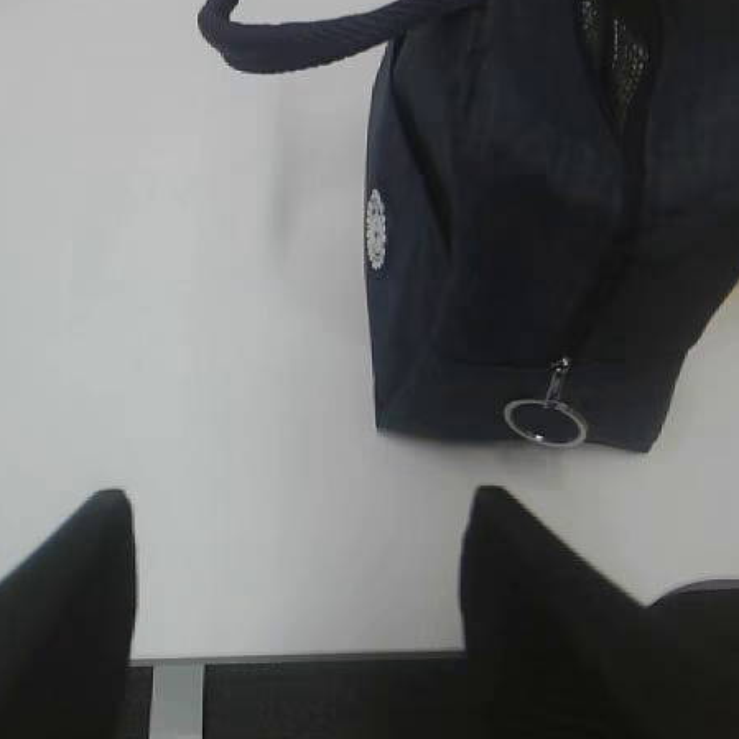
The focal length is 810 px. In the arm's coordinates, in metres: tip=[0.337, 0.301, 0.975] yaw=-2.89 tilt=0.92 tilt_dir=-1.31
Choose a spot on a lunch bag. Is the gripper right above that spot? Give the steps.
Lunch bag: at (530, 209)
Spot straight below the gripper: (297, 716)
Offset right in the image ≈ 0.063 m
Offset up in the image ≈ 0.110 m
Image right, in the arm's axes = (cos(yaw), sin(yaw)) = (cos(-2.89), sin(-2.89)) = (-0.969, -0.249)
Image up, in the arm's axes = (-sin(yaw), cos(yaw)) = (0.249, -0.969)
Move = offset right · image right + offset up · image up = 0.063 · (-0.969, -0.249) + 0.110 · (0.249, -0.969) = (-0.034, -0.122) m
Target = tip + move = (0.337, 0.301) + (-0.034, -0.122) = (0.303, 0.179) m
Length of the move = √((-0.034)² + (-0.122)²) = 0.127 m
Lined up (within 0.02 m)? 0.127 ≥ 0.02, so no
